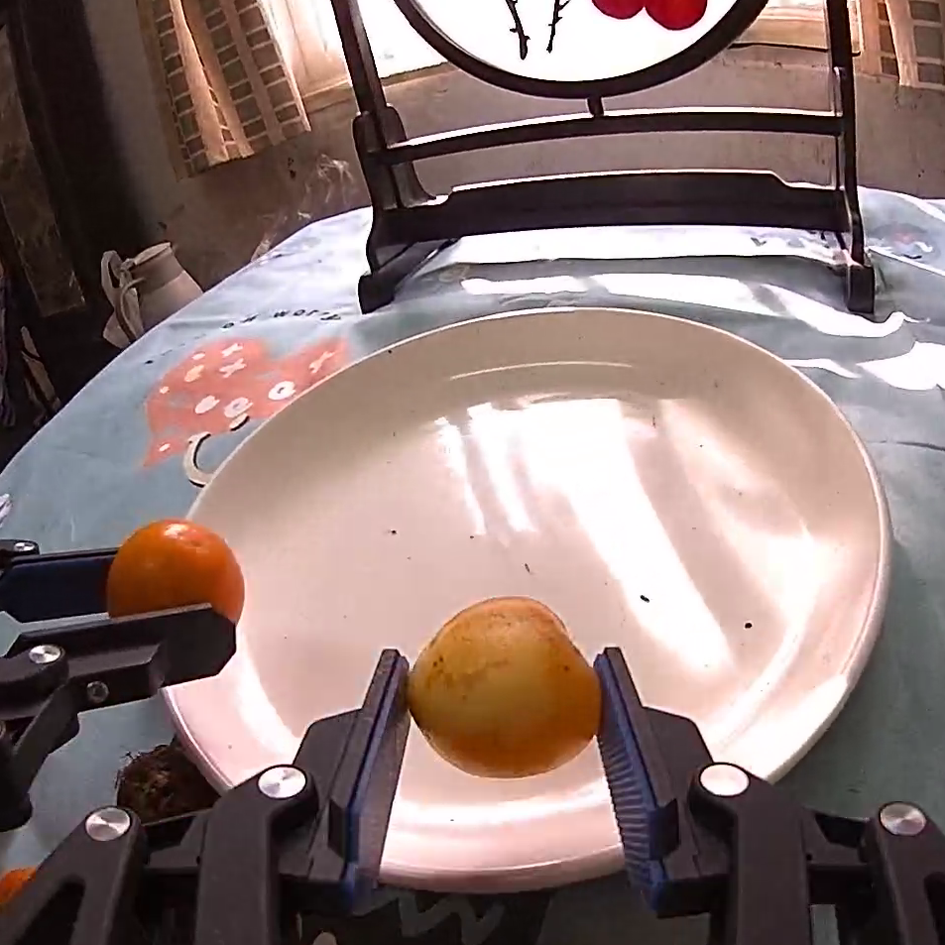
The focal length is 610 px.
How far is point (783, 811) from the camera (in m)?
0.069
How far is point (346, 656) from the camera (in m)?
0.198
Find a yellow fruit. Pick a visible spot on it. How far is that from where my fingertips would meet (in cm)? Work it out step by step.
Where the fingertips would meet: pixel (511, 680), depth ≈ 12.9 cm
Yellow fruit: pixel (505, 695), depth ≈ 10.2 cm
Forward = object depth − fingertip depth = 10.2 − 12.9 = -2.7 cm
Right of the fingertips ≈ -0.1 cm
Down from the fingertips ≈ -0.5 cm
Distance = √(forward² + right² + down²) = √((-2.7)² + (-0.1)² + (-0.5)²) = 2.7 cm
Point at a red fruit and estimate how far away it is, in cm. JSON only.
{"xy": [681, 15], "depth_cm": 27.1}
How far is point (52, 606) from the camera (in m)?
0.134
